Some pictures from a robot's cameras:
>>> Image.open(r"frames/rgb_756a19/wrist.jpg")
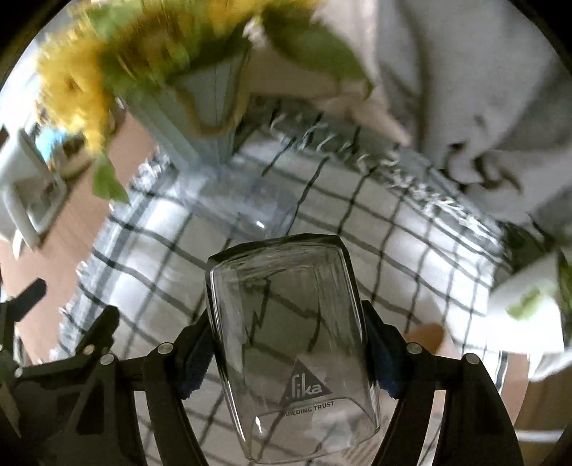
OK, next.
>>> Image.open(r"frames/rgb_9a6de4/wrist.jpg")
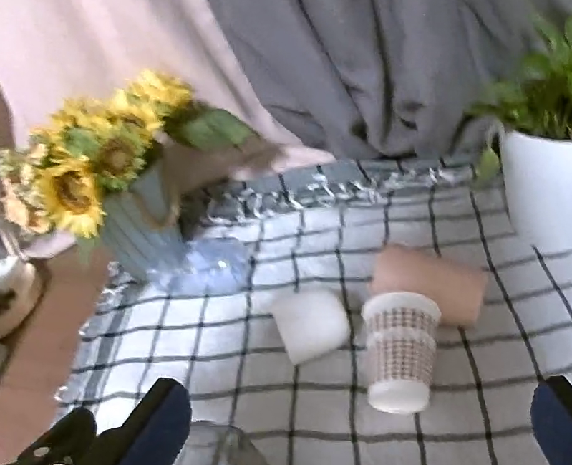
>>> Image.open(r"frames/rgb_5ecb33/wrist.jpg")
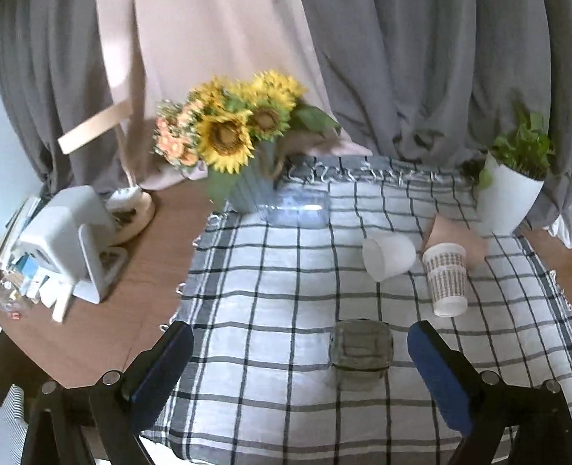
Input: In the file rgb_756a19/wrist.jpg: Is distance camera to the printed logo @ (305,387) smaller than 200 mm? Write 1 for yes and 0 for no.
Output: 1
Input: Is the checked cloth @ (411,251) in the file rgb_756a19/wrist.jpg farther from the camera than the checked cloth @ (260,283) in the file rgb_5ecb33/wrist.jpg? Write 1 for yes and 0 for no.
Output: 0
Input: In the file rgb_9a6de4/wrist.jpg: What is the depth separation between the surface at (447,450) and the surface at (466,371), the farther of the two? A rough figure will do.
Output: 55 mm.
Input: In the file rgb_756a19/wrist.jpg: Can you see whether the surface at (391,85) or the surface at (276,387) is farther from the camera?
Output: The surface at (391,85).
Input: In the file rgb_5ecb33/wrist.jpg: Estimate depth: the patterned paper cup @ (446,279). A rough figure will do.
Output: 300 mm.
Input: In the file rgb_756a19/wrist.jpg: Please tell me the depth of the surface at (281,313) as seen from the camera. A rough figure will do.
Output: 93 mm.
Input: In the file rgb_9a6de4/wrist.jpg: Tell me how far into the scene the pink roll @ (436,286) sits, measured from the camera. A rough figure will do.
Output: 380 mm.
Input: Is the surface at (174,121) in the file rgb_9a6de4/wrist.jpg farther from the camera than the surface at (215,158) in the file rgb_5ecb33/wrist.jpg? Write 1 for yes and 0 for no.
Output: 1
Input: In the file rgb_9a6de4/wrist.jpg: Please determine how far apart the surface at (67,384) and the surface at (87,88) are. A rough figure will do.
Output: 412 mm.
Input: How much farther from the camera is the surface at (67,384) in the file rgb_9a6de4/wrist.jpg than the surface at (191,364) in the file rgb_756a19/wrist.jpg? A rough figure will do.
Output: 416 mm.
